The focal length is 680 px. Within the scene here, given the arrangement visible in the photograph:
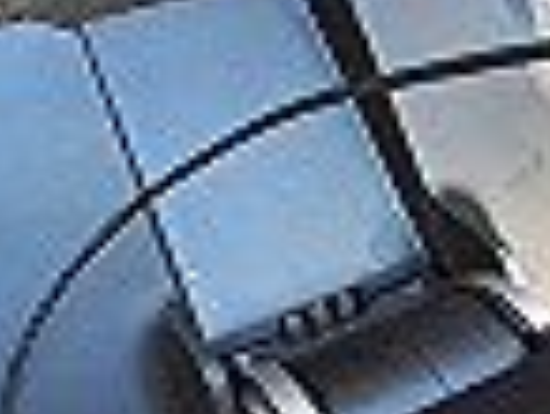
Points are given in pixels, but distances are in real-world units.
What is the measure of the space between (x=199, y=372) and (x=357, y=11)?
279 millimetres

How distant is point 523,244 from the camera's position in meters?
0.50

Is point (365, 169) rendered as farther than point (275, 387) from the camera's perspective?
Yes

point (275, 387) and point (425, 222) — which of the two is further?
point (425, 222)

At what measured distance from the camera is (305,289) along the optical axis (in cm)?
46.4

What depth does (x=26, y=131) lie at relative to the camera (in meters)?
0.40

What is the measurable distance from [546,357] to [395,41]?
26.1 cm

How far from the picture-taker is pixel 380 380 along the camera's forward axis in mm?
356

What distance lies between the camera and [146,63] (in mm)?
480

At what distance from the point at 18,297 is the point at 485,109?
0.36m

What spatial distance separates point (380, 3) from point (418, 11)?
0.100ft

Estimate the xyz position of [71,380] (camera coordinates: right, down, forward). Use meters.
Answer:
(-0.118, 0.100, 0.381)

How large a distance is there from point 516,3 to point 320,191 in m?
0.22

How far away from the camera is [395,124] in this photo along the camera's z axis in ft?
1.62

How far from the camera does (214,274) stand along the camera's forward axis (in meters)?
0.45

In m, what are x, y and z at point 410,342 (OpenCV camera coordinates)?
(0.075, 0.075, 0.375)

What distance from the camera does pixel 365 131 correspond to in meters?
0.51

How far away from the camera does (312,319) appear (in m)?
0.46

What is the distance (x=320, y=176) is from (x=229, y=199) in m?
0.07

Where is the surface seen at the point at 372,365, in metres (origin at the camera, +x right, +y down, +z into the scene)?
(0.052, 0.085, 0.363)
